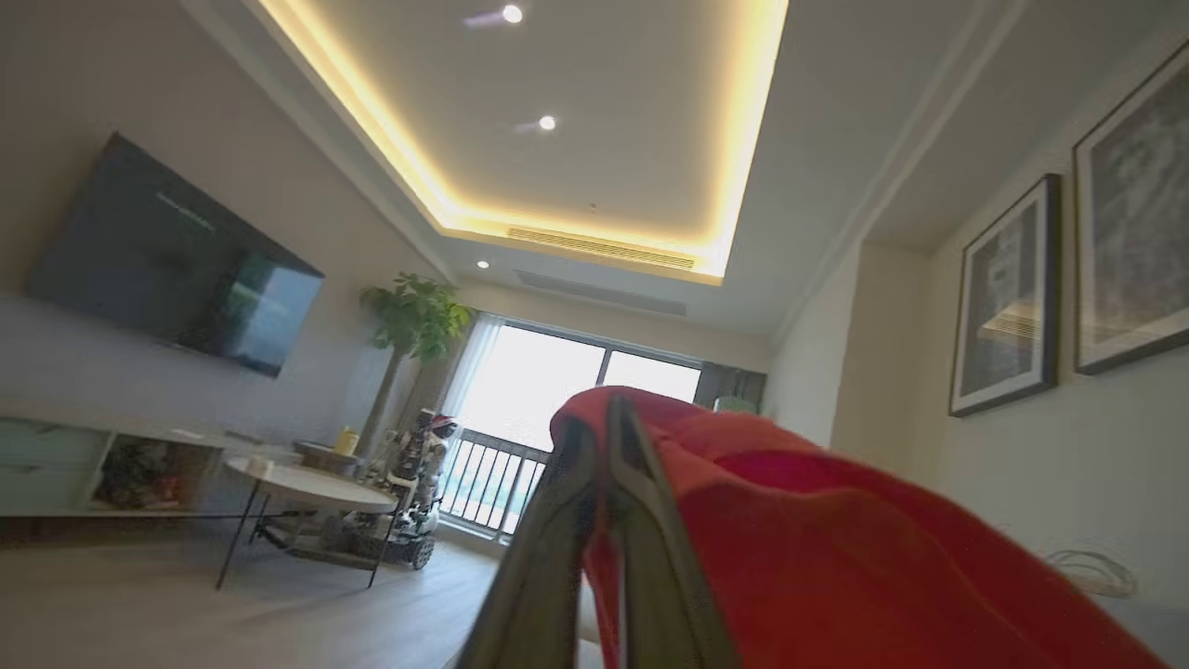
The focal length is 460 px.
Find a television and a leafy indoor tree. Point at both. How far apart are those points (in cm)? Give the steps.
Television: at (154, 263), depth ≈ 176.7 cm
Leafy indoor tree: at (414, 308), depth ≈ 294.6 cm
Offset in the image plane ≈ 61.3 cm
Depth offset = 294.6 - 176.7 = 117.9 cm
Straight-line distance = √(offset in the image plane² + depth offset²) = √(61.3² + 117.9²) = 132.9 cm
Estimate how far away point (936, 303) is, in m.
1.63
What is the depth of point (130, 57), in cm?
157.3
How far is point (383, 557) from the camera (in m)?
2.49
